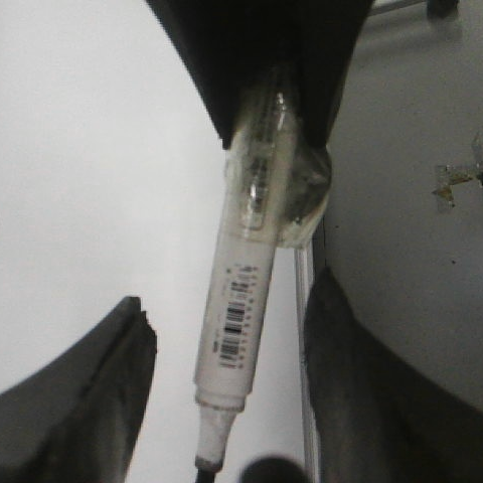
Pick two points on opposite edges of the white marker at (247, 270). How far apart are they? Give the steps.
Actual size ≈ 1.3 cm
Edges: (214, 265), (270, 275)
Size in pixels = √((270 − 214)² + (275 − 265)²) = 57 px
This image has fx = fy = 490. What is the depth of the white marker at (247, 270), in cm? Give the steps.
Depth = focal length × actual size / size in pixels = 490 × 1.3 / 57 = 11.2 cm
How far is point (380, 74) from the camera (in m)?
1.135
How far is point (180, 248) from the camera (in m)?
0.346
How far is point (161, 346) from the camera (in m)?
0.330
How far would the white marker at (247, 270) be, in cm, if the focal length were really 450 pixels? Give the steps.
Depth = focal length × actual size / size in pixels = 450 × 1.3 / 57 = 10.3 cm
